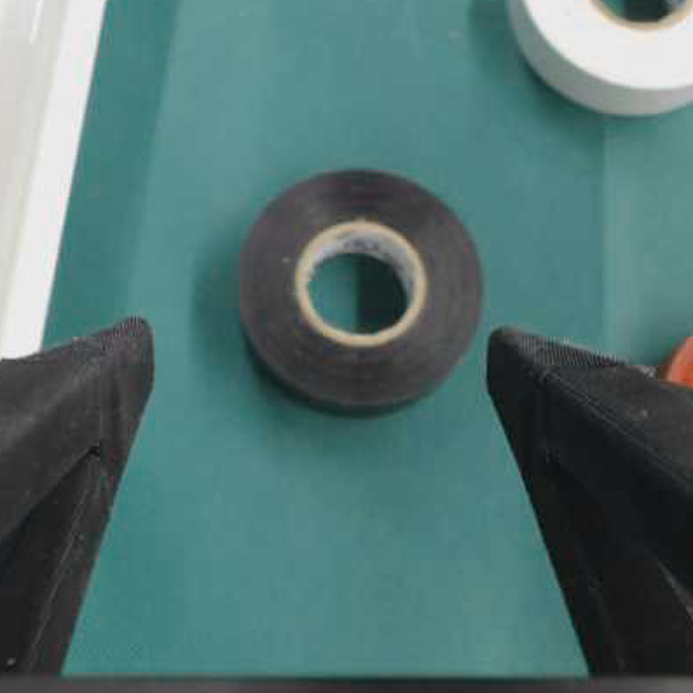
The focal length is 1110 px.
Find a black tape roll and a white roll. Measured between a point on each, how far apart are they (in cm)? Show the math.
Black tape roll: at (351, 212), depth ≈ 31.9 cm
White roll: at (620, 65), depth ≈ 33.8 cm
Offset in the image plane ≈ 9.5 cm
Depth offset = 33.8 - 31.9 = 1.9 cm
Total distance = √(offset in the image plane² + depth offset²) = √(9.5² + 1.9²) = 9.7 cm
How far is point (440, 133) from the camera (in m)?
0.35
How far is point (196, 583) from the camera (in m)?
0.30
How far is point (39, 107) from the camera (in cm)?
30.4
